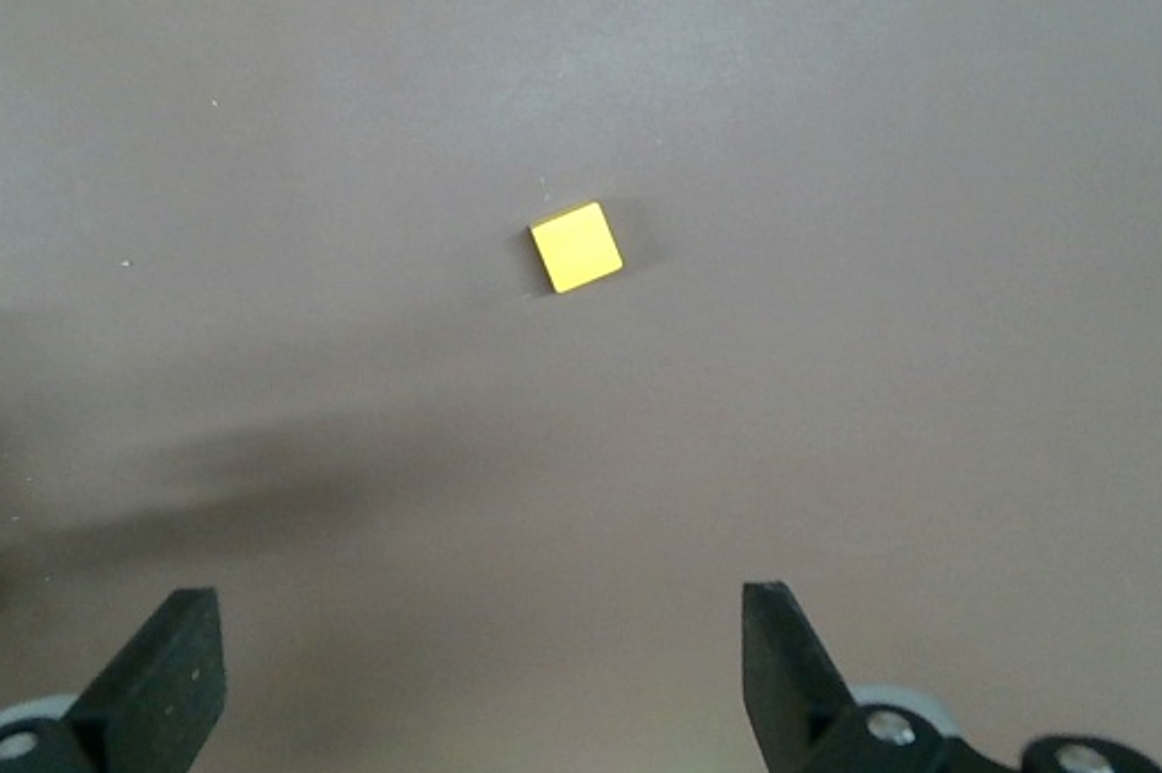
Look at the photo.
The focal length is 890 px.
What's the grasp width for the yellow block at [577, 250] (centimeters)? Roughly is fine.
5 centimeters

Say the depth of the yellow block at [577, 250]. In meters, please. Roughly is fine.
0.66 meters

